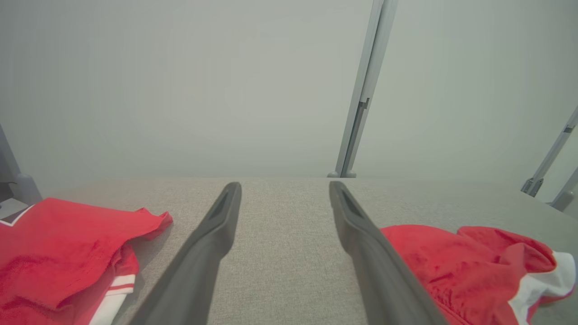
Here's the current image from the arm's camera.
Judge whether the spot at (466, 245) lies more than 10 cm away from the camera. yes
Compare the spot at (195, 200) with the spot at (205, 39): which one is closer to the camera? spot at (195, 200)
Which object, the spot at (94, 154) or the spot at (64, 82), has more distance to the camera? spot at (94, 154)
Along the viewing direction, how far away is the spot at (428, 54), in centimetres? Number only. 67.2
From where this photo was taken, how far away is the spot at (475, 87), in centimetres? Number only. 74.7
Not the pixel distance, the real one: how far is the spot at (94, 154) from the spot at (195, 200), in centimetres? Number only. 48.6
